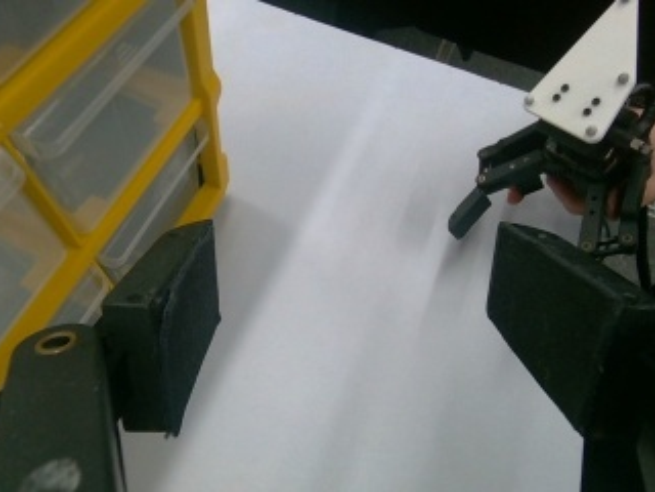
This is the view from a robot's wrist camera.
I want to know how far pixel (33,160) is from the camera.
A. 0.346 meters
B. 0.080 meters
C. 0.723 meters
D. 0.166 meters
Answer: D
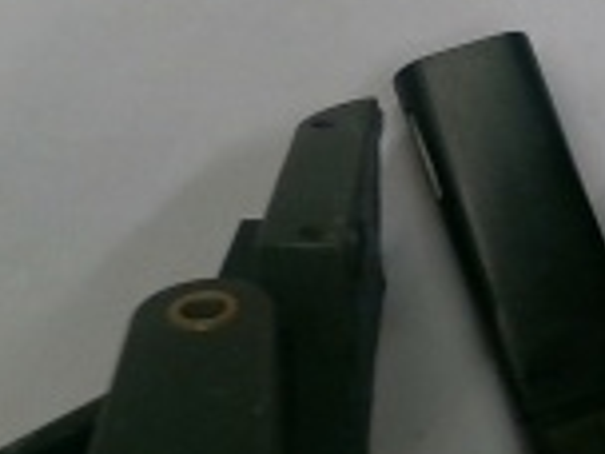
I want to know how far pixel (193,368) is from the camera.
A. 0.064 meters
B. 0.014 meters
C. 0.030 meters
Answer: A
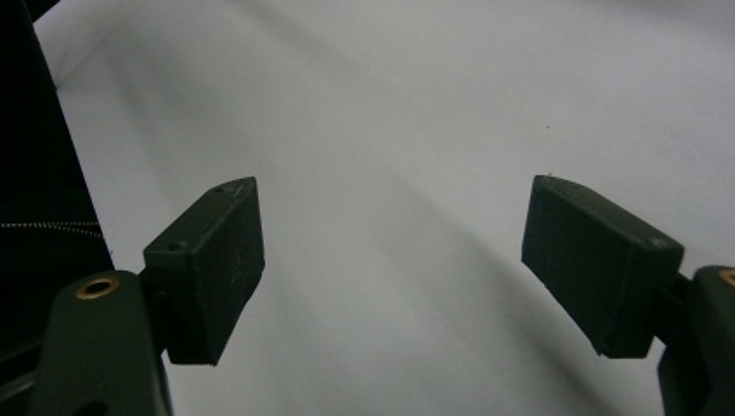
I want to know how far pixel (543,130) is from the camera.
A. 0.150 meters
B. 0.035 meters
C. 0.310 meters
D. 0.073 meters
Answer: A
